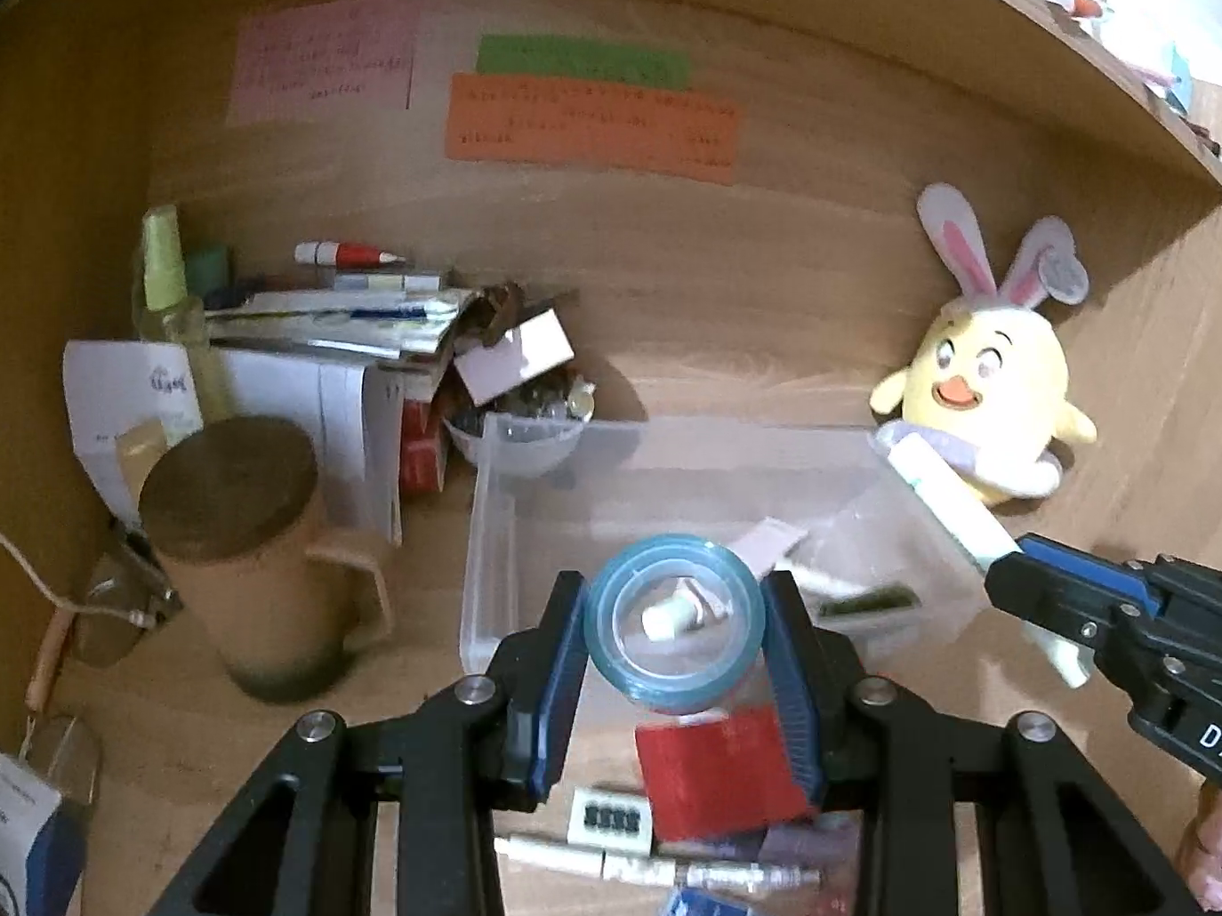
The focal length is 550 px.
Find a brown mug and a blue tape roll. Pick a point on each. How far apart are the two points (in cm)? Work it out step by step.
Brown mug: pixel (230, 506), depth ≈ 15.5 cm
Blue tape roll: pixel (631, 574), depth ≈ 11.6 cm
Offset in the image plane ≈ 16.0 cm
Depth offset = 15.5 − 11.6 = 3.9 cm
Distance = √(offset in the image plane² + depth offset²) = √(16.0² + 3.9²) = 16.5 cm
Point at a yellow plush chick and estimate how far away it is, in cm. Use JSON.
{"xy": [981, 390], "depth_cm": 38.4}
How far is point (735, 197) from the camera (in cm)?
38.0
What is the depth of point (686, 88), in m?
0.32
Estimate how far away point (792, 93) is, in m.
0.34
